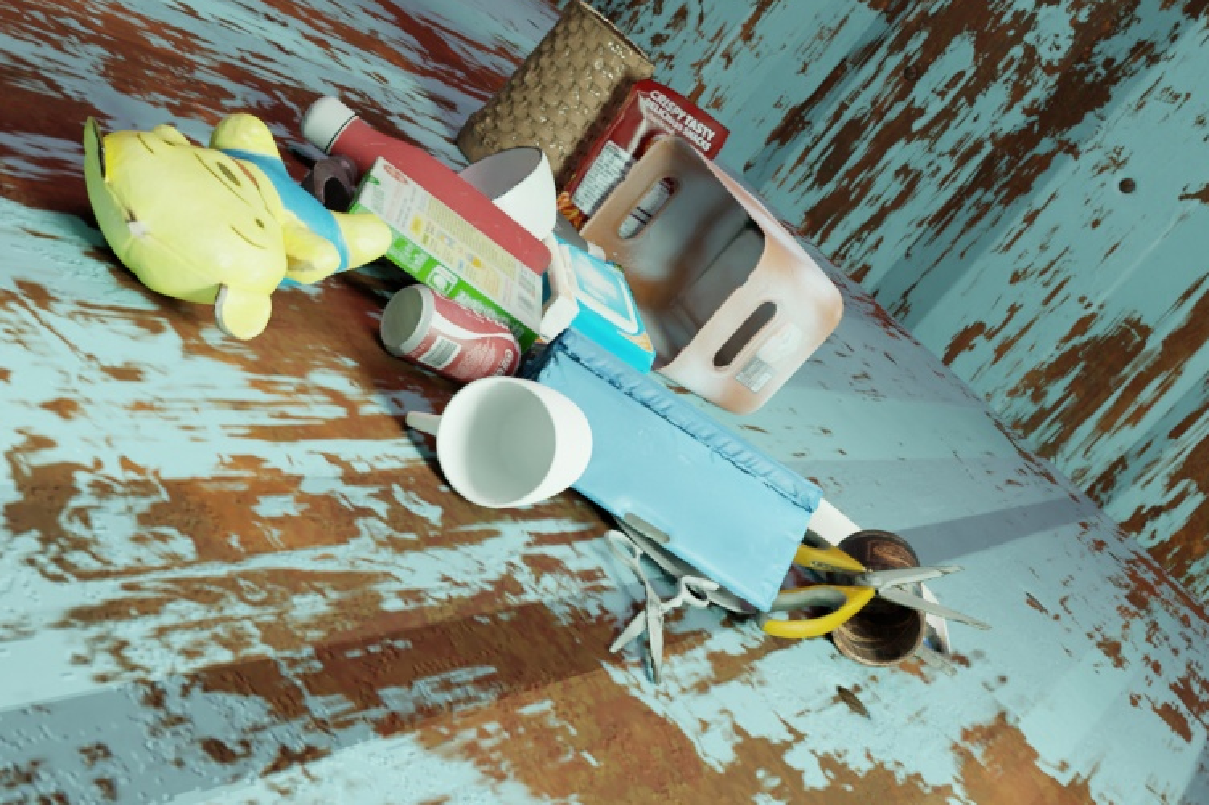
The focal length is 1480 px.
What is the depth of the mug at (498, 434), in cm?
95.2
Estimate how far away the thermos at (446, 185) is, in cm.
124.9
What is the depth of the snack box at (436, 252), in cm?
113.9
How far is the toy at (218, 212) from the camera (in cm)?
90.2
